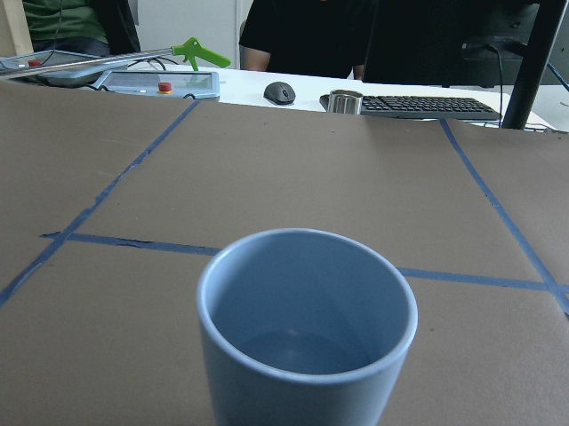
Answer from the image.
**Depth reading at pixel column 410, row 275, in centimeters? A rough figure will do. Digits only.**
33

**Under 30 centimetres from the camera, pixel column 46, row 199?**
No.

**Hey, which is nearer the camera, pixel column 378, row 162 or pixel column 347, row 344?**
pixel column 347, row 344

**I want to know how far pixel column 53, row 264 is from the camera. I need it in centimeters. A rough figure will do. Digits only.**
31

**How far is pixel column 550, row 318 from me, looking through this camera, in centimeters? A rough figure will do. Digits only.**
29

